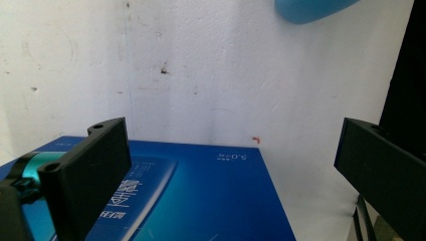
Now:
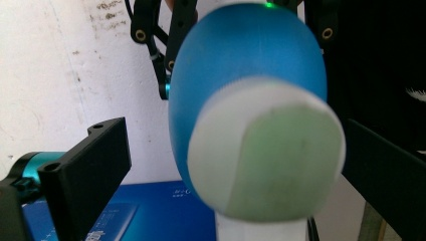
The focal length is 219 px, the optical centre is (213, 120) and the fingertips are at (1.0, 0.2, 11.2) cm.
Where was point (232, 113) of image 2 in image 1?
out of view
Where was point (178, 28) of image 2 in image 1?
out of view
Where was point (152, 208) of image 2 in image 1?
[195, 167]
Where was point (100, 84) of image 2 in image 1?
[152, 15]
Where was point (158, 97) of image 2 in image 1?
[216, 41]
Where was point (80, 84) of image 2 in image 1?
[128, 12]
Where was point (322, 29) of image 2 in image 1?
out of view
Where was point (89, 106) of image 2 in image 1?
[134, 41]
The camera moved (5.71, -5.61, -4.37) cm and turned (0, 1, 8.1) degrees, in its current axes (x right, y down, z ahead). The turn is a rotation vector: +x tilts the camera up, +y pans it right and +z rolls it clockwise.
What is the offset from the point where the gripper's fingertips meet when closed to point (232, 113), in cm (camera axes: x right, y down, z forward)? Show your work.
In image 1: out of view, so can't triangulate
Depth by eye ≈ 7.9 cm
Right of the camera = (x − centre x) × depth / focal length = (232 − 213) × 7.9 / 219 = 0.7 cm
Down from the camera = (y − centre y) × depth / focal length = (113 − 120) × 7.9 / 219 = -0.3 cm
From the fingertips = (right, down, depth) − fingertips = (0.7, -0.3, 7.9) − (1.0, 0.2, 11.2) = (-0.3, -0.5, -3.3) cm
Would the fingertips close on that exact spot? maybe
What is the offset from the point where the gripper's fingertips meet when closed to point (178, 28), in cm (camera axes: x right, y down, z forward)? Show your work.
In image 1: out of view, so can't triangulate
Depth by eye ≈ 12.9 cm
Right of the camera = (x − centre x) × depth / focal length = (178 − 213) × 12.9 / 219 = -2.1 cm
Down from the camera = (y − centre y) × depth / focal length = (28 − 120) × 12.9 / 219 = -5.4 cm
From the fingertips = (right, down, depth) − fingertips = (-2.1, -5.4, 12.9) − (1.0, 0.2, 11.2) = (-3.1, -5.6, 1.7) cm
Would the fingertips close on that exact spot? no
